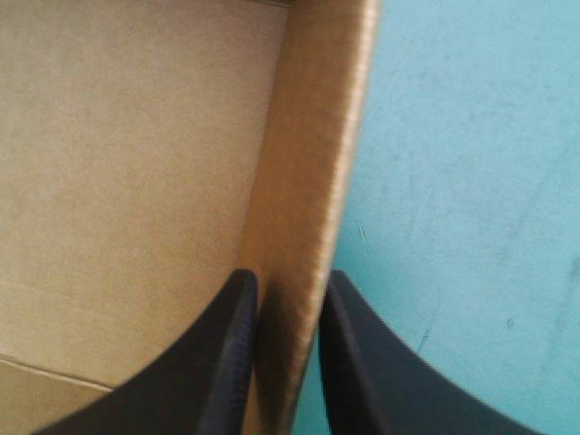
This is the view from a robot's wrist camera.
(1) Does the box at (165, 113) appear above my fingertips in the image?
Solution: Yep.
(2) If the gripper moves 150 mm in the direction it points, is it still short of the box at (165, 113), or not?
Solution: Nope.
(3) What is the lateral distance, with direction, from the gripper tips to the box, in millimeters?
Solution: left by 52
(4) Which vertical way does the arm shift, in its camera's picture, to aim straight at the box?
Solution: up
